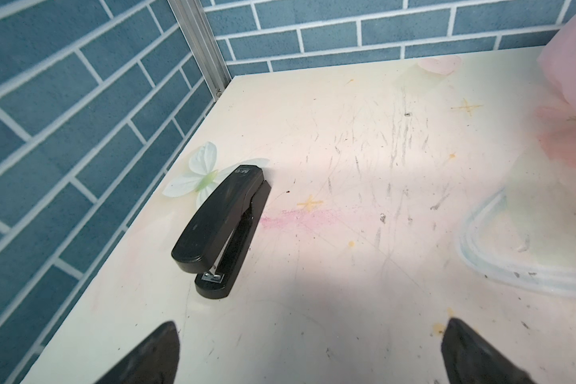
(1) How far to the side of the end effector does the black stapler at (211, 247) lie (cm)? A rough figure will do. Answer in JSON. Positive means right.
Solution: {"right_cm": -6}
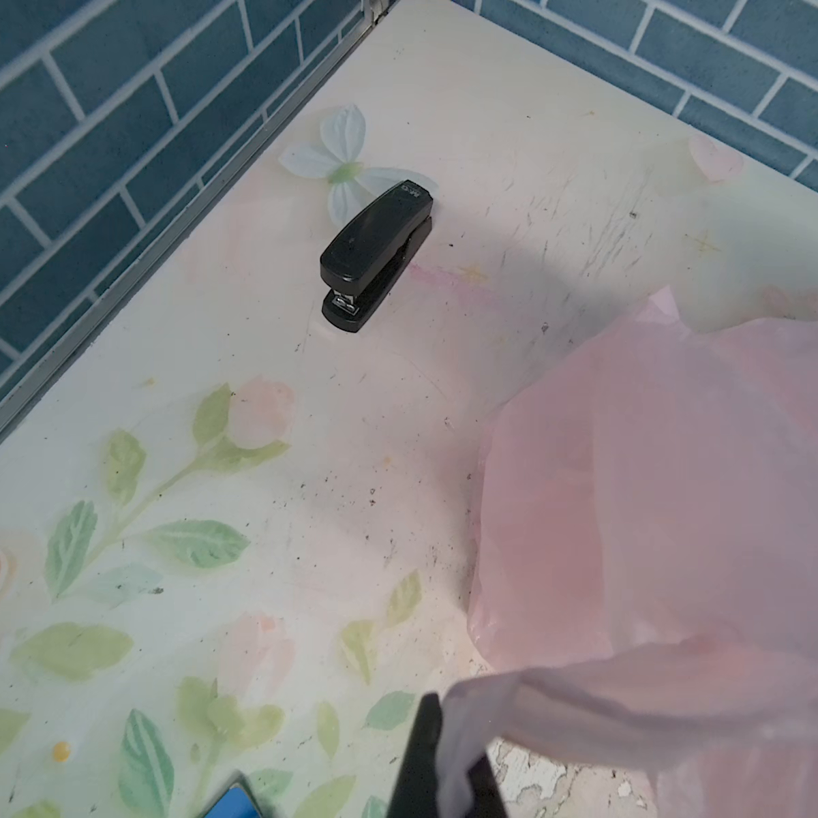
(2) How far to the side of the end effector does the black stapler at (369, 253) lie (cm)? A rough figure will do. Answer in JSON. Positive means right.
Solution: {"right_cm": -4}
